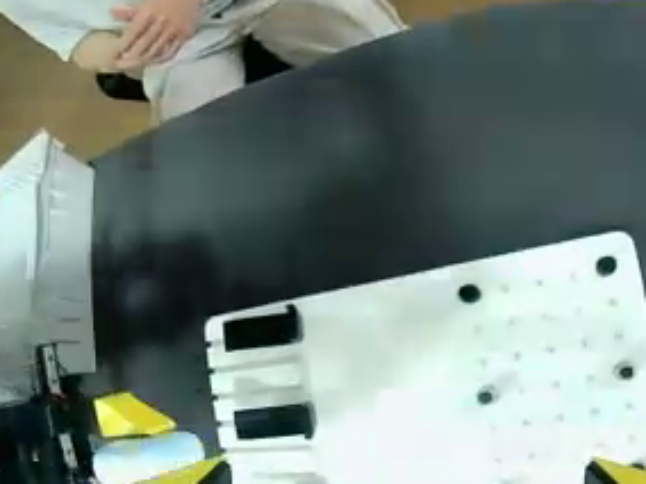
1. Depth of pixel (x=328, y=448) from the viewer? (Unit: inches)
approx. 11.5 inches
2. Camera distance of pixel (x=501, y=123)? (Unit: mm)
approx. 289 millimeters
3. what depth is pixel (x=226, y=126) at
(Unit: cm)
approx. 39.9 centimeters
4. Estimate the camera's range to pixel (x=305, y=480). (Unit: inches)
approx. 11.6 inches
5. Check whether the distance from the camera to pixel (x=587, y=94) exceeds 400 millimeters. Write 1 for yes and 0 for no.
0
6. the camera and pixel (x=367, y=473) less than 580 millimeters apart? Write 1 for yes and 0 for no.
1
